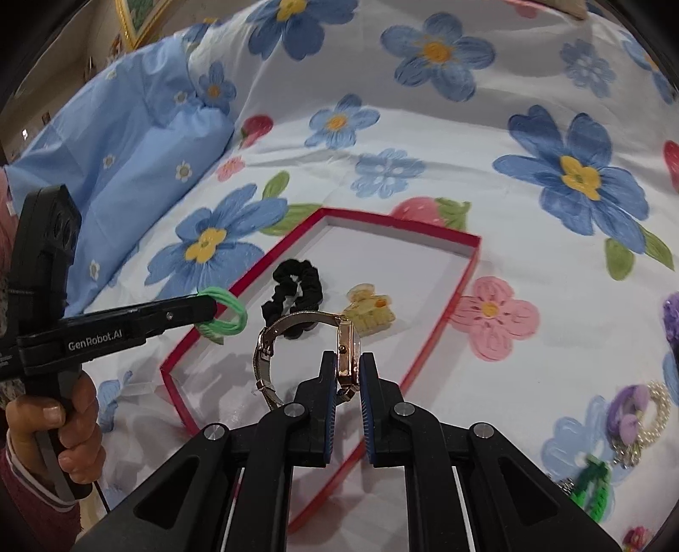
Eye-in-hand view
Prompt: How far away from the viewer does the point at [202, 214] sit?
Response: Roughly 448mm

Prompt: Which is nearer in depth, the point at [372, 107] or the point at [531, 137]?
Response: The point at [531, 137]

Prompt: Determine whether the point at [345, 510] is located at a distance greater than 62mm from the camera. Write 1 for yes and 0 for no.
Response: 1

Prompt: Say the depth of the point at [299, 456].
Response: Roughly 67mm

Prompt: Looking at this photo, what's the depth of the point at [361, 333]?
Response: Roughly 221mm

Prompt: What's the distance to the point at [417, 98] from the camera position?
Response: Roughly 340mm

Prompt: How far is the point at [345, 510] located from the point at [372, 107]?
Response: Roughly 548mm

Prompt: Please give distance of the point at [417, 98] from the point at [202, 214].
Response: Roughly 453mm

